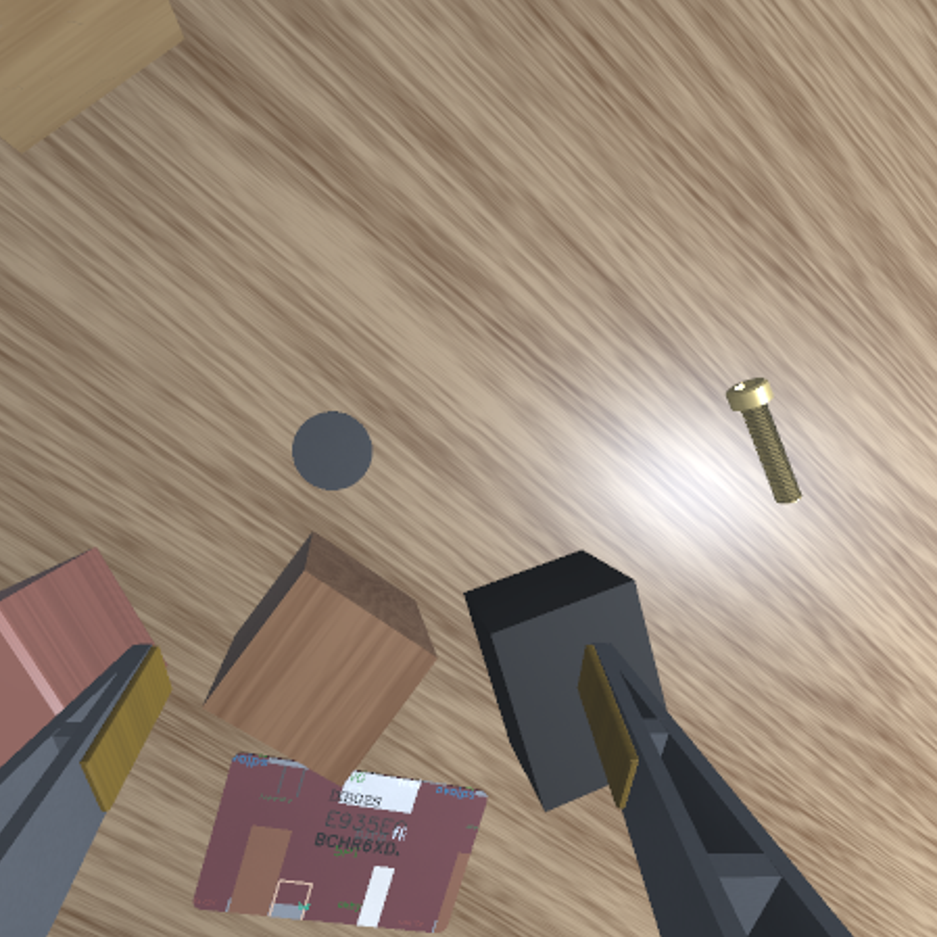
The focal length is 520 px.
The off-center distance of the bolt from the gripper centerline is 12 centimetres to the right.
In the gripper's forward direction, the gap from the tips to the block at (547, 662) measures 2 centimetres.
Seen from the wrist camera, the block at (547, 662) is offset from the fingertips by 4 centimetres to the right.
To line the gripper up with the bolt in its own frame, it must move 2 centimetres up.
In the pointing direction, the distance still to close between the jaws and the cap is 5 centimetres.
